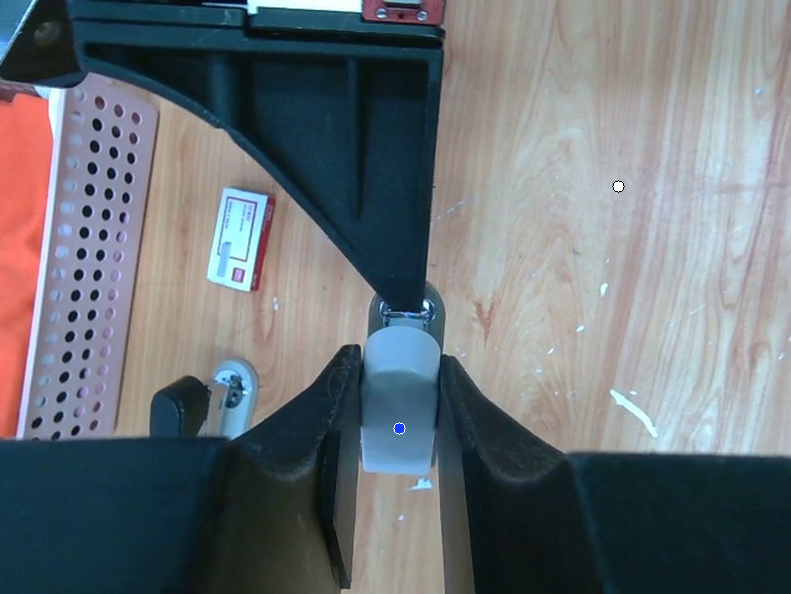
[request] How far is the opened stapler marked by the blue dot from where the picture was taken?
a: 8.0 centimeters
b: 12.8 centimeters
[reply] b
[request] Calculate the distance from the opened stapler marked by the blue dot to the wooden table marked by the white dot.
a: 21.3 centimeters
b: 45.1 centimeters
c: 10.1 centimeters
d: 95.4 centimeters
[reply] a
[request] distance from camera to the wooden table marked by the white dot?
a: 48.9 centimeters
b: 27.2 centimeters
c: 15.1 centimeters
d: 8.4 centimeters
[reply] b
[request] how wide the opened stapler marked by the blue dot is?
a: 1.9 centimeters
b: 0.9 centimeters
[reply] a
